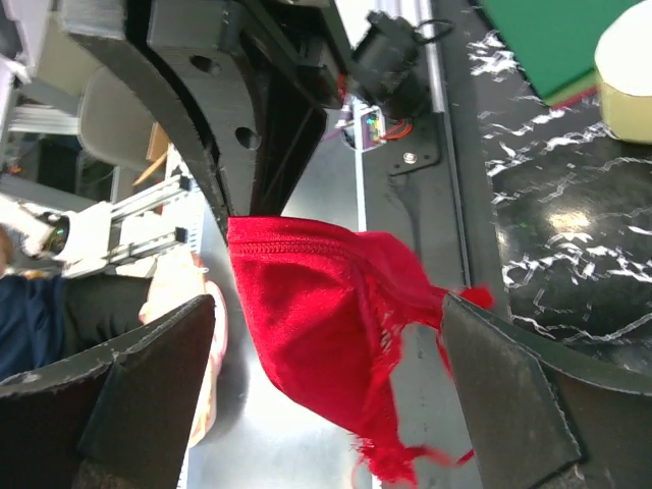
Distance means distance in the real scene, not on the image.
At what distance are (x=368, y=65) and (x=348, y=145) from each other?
164mm

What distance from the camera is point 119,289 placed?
2.966 ft

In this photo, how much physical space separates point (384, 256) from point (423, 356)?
0.313 metres

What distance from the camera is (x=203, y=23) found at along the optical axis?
9.3cm

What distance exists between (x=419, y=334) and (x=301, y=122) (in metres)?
0.353

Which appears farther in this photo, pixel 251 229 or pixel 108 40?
pixel 251 229

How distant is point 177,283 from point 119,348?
0.633m

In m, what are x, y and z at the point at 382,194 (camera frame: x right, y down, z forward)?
(0.070, -0.073, 0.531)

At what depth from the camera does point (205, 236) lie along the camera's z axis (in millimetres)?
725

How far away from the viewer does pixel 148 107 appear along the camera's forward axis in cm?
12.9

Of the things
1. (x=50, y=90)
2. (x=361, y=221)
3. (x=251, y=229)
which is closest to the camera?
(x=251, y=229)

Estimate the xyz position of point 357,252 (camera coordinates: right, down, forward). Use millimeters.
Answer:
(11, 1, 158)

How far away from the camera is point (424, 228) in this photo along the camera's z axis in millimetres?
487

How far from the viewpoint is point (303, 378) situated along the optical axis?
17.0 centimetres

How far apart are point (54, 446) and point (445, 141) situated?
49.7 centimetres

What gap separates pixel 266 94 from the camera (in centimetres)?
12.4

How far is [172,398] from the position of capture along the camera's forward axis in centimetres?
10.9

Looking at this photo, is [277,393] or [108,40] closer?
[108,40]

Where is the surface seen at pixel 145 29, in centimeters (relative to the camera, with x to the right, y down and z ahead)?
(-4.8, -5.7, 10.3)

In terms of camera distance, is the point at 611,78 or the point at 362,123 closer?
the point at 611,78

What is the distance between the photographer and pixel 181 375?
0.116 m

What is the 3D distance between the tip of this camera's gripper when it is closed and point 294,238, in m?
0.026

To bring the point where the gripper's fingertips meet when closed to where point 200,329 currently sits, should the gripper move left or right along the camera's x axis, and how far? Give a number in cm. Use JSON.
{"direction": "left", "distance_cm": 4.1}

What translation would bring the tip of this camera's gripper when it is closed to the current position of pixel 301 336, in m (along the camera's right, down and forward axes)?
(-0.010, 0.015, 0.008)

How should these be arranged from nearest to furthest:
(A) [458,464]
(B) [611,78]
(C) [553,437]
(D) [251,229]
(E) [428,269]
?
1. (C) [553,437]
2. (D) [251,229]
3. (B) [611,78]
4. (A) [458,464]
5. (E) [428,269]

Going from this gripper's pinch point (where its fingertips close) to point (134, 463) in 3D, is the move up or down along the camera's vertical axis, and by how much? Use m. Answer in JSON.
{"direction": "down", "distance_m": 0.029}

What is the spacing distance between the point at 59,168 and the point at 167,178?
202.1 cm
